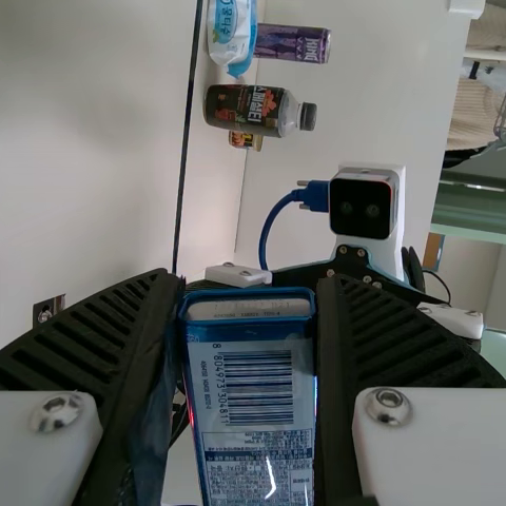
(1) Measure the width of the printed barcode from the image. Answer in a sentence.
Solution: From the image, the width of the printed barcode is estimated at 0.018 m.
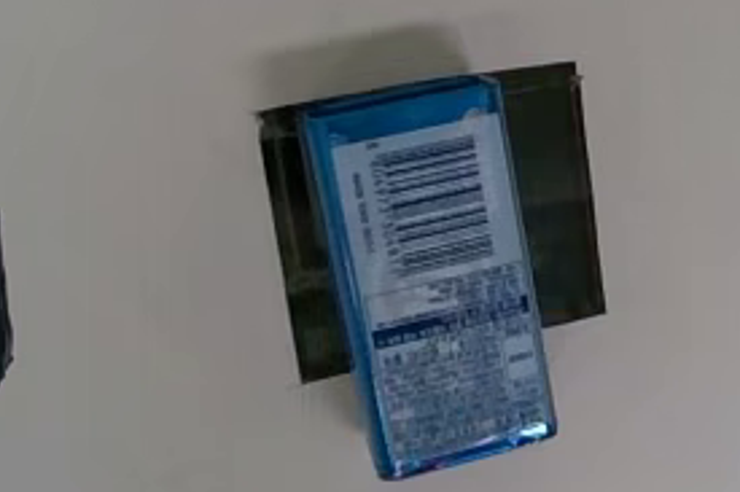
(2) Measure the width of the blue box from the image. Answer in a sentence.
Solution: From the image, the width of the blue box is estimated at 0.038 m.
